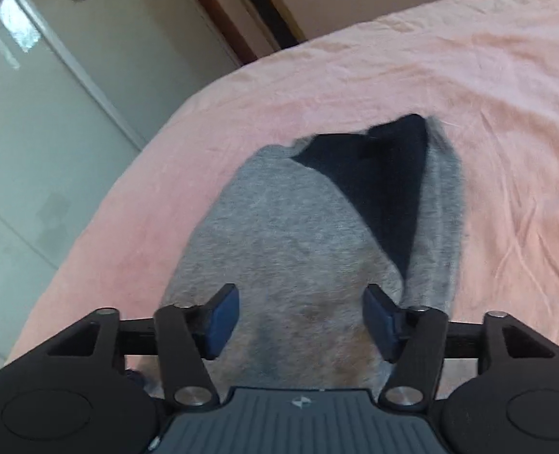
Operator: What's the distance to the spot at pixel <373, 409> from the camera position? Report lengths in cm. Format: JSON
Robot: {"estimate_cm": 5.5}
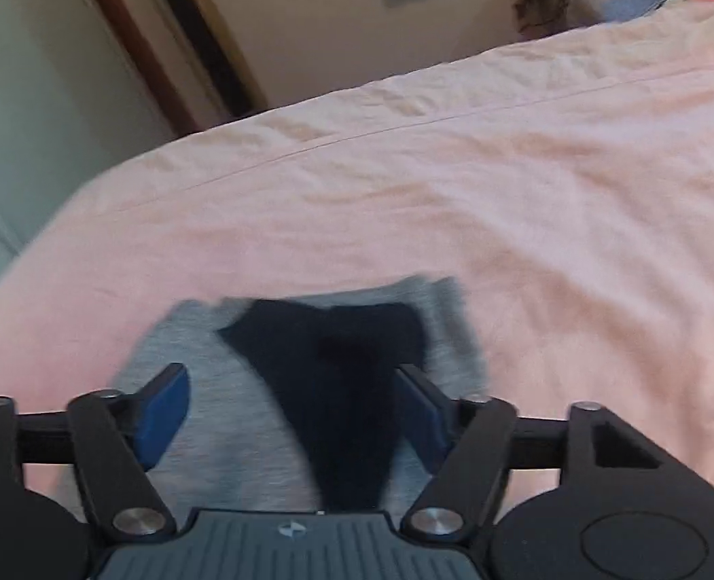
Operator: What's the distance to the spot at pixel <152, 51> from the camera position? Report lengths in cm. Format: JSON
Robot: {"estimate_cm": 133.2}
